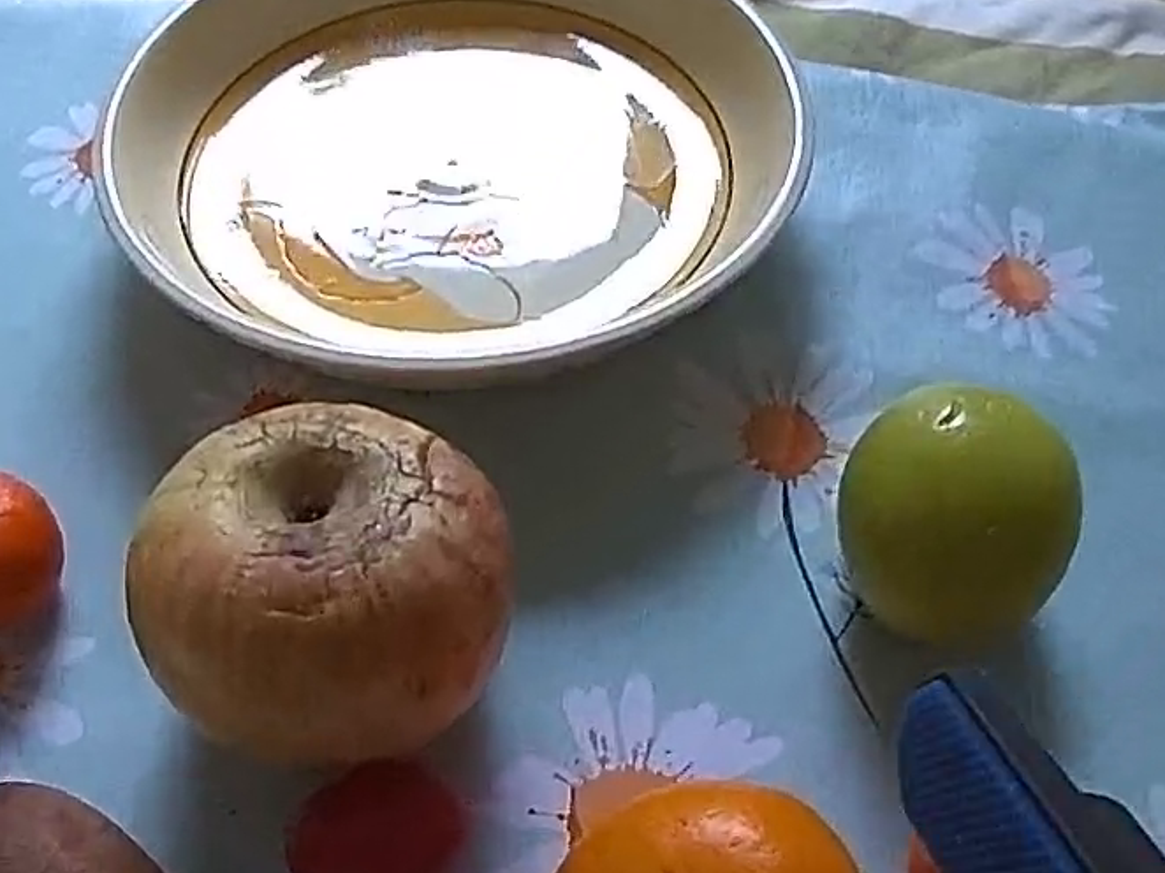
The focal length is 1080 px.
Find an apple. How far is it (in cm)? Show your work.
Location: (321, 558)
Endpoints: (125, 584), (511, 584)
Size in pixels = 511 - 125 = 386 px
Actual size ≈ 6.8 cm
Depth = focal length × actual size / size in pixels = 1080 × 6.8 / 386 = 19.0 cm
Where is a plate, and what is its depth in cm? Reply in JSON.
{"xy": [428, 145], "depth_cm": 31.5}
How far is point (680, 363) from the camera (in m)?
0.27
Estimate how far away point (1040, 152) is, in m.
0.31
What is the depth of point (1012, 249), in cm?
28.8
